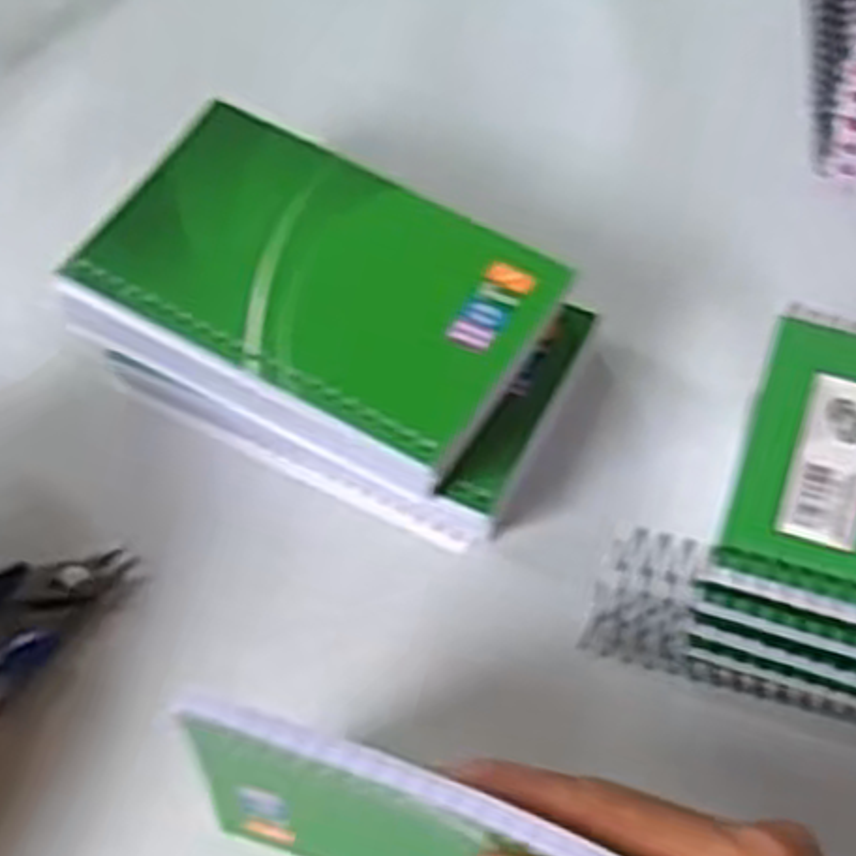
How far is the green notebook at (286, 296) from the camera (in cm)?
41.9
